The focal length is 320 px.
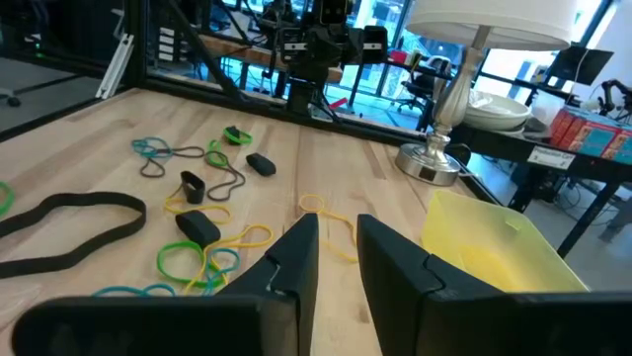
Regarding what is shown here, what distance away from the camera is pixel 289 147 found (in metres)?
0.607

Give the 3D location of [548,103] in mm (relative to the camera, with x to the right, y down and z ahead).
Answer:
(1099, -342, 1486)

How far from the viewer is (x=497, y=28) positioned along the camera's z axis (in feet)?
1.591

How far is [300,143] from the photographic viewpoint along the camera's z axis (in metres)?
0.636

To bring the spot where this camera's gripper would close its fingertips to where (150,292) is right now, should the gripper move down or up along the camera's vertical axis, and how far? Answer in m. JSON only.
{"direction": "down", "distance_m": 0.076}

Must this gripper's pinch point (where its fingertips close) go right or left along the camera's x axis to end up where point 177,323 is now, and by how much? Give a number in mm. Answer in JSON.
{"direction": "left", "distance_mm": 25}

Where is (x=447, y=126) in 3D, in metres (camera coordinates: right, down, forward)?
(0.256, -0.096, 0.612)

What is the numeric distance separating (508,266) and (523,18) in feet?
1.088

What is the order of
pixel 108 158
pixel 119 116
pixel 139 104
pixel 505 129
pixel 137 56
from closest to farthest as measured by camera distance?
pixel 108 158 → pixel 119 116 → pixel 139 104 → pixel 137 56 → pixel 505 129

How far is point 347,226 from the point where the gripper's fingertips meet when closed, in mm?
313

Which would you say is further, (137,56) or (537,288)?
(137,56)

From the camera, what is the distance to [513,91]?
162.91 inches

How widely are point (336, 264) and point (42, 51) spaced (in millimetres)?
792

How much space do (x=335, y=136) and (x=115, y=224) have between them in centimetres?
49.3

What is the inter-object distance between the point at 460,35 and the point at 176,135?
52.1 centimetres

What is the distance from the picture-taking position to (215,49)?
161.8cm

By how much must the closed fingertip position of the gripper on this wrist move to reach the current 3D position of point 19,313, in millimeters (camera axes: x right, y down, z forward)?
(-215, 77, 111)

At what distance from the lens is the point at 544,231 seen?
2513 mm

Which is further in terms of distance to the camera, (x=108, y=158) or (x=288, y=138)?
(x=288, y=138)

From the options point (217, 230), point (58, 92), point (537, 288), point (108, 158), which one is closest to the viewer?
point (217, 230)

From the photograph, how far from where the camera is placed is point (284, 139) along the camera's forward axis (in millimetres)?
637

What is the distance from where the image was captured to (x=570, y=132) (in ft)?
4.266

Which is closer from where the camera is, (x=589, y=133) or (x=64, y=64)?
(x=64, y=64)

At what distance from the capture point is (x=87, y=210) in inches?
12.91

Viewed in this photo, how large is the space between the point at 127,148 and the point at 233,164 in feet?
0.490

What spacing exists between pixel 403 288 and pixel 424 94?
170.79 inches

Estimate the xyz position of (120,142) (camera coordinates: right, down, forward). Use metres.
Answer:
(-0.282, -0.049, 0.467)
